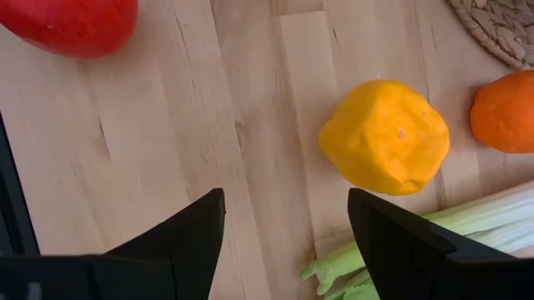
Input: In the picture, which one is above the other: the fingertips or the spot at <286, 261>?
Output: the fingertips
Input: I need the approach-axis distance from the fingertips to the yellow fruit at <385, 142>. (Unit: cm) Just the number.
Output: 5.5
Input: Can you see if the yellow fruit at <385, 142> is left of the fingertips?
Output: no
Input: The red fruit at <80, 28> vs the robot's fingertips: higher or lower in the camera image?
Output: higher
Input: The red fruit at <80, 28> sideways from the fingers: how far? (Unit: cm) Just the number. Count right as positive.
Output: -10.7
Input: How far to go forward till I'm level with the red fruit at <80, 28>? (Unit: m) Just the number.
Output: 0.057
